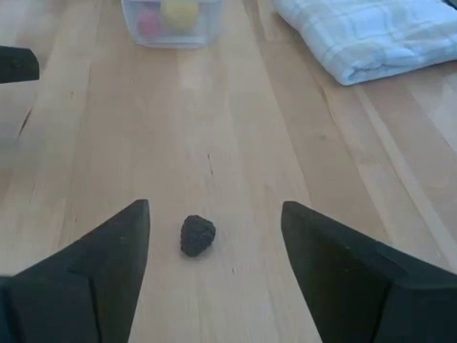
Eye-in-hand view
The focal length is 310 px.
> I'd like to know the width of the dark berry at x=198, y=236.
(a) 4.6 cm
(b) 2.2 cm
b
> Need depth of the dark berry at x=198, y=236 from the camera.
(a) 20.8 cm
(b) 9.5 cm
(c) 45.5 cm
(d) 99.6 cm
a
